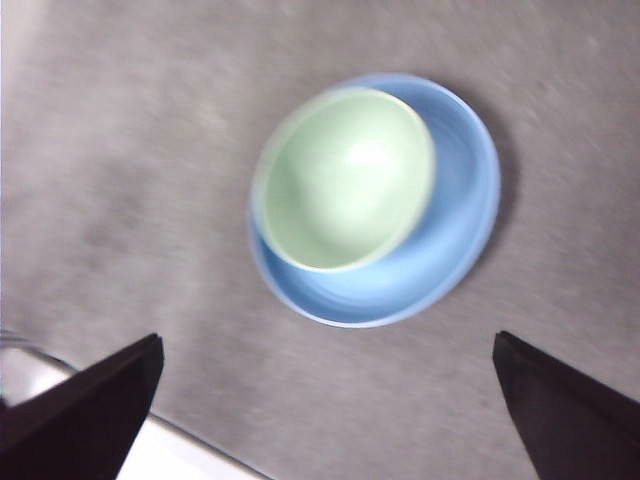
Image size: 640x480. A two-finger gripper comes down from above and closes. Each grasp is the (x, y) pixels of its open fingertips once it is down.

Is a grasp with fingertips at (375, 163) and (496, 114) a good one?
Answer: Yes

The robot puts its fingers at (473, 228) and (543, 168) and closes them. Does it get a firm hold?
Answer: No

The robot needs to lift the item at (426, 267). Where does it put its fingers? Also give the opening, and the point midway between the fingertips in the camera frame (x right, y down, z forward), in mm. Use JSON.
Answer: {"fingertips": [[344, 340], [359, 231]], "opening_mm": 79, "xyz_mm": [18, 33, 326]}

